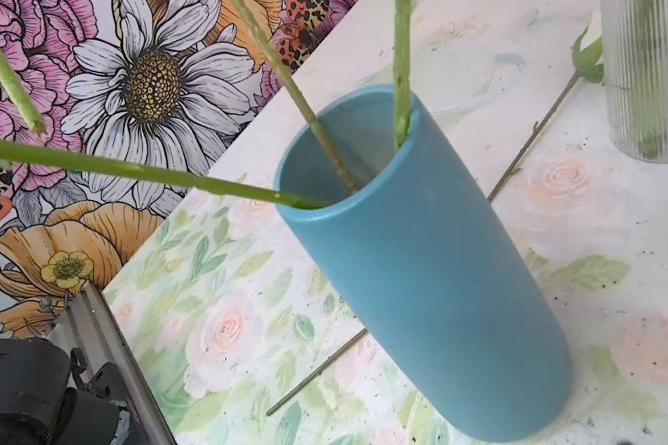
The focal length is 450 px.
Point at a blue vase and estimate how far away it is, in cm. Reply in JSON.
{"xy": [410, 245], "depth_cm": 17.5}
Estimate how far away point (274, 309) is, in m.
0.47
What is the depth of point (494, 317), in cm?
21.7
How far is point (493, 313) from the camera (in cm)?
21.5
